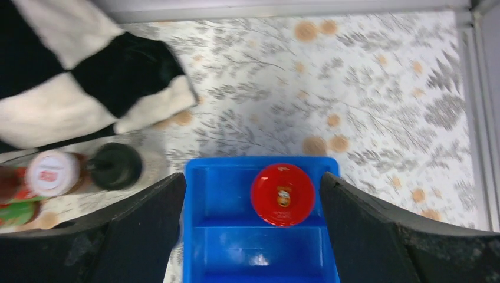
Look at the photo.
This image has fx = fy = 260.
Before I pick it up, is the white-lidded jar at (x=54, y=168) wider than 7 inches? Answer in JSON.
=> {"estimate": false}
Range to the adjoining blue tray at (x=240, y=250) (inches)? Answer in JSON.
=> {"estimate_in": 15.5}
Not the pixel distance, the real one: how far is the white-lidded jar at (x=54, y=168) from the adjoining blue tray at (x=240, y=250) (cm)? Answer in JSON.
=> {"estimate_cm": 28.2}
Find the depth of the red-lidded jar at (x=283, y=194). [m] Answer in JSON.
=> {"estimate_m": 0.266}
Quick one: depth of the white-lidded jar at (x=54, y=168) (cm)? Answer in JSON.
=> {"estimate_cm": 33.1}
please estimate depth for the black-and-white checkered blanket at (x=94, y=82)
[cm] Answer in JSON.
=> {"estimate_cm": 37.5}
